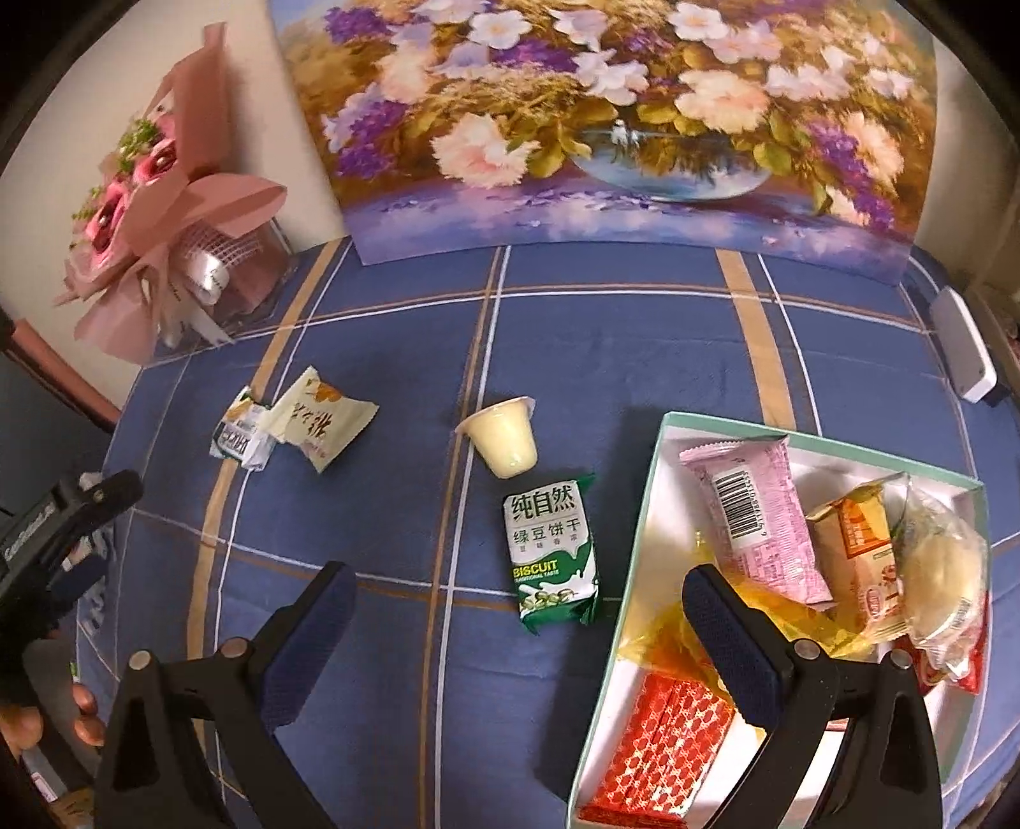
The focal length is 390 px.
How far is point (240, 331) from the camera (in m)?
0.365
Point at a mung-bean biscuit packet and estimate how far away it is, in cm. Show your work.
Pixel: (547, 525)
Edge pixels: (512, 561), (592, 549)
Span in pixels = sqrt((592 - 512)^2 + (561 - 549)^2) = 81 px
Physical span ≈ 4.0 cm
Distance = focal length * physical span / span in pixels = 390 * 4.0 / 81 = 19.3 cm
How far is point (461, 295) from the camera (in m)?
0.308
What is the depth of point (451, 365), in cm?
27.8
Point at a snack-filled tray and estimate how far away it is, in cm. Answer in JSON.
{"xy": [827, 467], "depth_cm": 18.8}
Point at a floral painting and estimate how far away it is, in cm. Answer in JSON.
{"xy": [568, 145], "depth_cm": 23.9}
